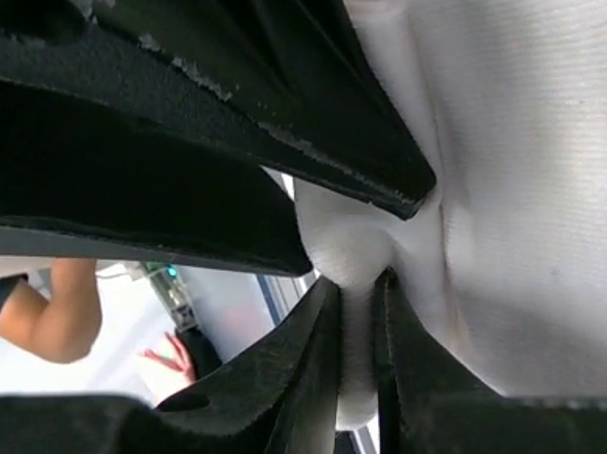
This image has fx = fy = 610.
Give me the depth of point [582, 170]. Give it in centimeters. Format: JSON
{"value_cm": 10}
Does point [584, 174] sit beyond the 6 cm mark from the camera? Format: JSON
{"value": true}
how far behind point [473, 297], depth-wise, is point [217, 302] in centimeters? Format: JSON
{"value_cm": 43}
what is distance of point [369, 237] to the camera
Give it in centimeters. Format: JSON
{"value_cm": 14}
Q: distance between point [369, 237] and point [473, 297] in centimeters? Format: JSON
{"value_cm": 3}
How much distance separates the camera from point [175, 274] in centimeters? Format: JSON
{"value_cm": 85}
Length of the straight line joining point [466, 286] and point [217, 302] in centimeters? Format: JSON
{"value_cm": 45}
